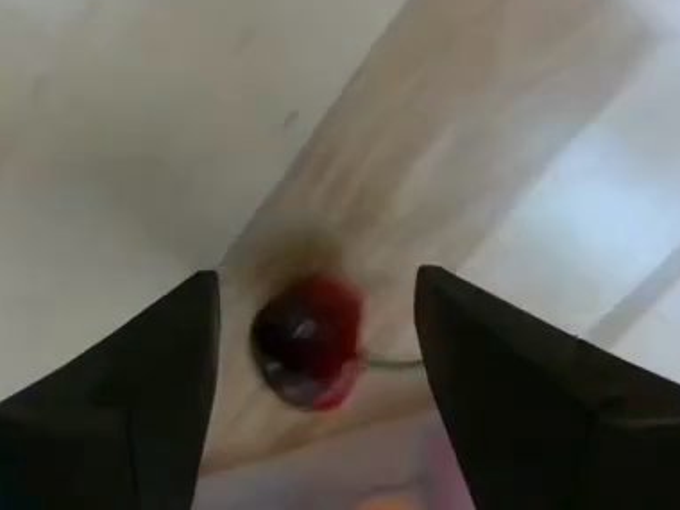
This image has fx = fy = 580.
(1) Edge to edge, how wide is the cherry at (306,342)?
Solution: About 2.3 cm.
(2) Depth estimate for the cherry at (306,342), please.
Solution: That's 11.9 cm.
